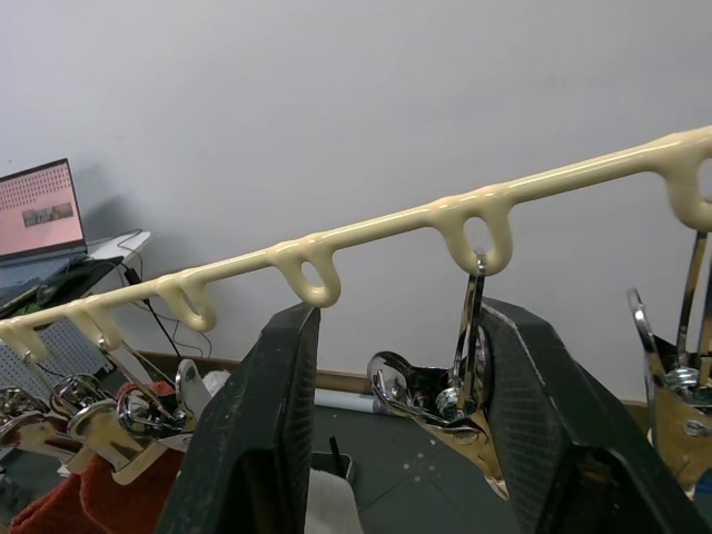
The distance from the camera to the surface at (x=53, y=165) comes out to 1054 mm.
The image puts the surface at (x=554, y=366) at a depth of 69 mm.
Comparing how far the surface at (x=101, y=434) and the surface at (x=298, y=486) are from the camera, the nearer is the surface at (x=298, y=486).
